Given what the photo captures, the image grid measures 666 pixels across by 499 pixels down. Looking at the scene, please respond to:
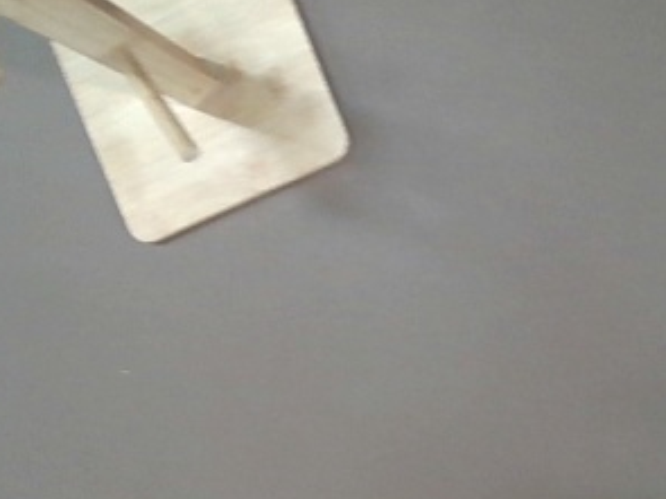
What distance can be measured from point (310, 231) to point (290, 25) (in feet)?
0.435

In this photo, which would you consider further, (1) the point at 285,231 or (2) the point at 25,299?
(2) the point at 25,299

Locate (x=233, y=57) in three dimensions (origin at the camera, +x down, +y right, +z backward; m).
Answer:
(-0.124, -0.063, -0.598)

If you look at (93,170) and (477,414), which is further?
(93,170)

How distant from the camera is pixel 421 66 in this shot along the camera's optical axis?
580mm

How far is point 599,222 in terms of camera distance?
552mm

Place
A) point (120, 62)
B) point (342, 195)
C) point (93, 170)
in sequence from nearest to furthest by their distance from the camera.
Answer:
1. point (120, 62)
2. point (342, 195)
3. point (93, 170)

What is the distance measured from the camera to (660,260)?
1.780ft

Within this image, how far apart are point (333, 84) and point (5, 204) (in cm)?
24.6

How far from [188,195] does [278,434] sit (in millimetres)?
172

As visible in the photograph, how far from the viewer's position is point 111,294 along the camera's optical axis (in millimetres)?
622

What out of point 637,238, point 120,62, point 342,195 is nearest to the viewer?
point 120,62

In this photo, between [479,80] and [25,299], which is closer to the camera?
[479,80]

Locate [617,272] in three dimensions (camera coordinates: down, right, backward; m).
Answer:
(0.014, 0.182, -0.548)

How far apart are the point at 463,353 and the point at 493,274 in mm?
55

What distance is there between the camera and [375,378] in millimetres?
580

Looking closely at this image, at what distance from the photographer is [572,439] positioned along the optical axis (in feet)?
1.806

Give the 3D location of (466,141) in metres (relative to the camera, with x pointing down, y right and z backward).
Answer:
(-0.069, 0.087, -0.572)

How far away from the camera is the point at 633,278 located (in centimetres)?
54.6

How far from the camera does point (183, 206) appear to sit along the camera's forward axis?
0.603 metres

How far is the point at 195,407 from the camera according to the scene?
0.606 metres

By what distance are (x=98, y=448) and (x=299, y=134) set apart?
260mm

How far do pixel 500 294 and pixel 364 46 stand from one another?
0.184 m
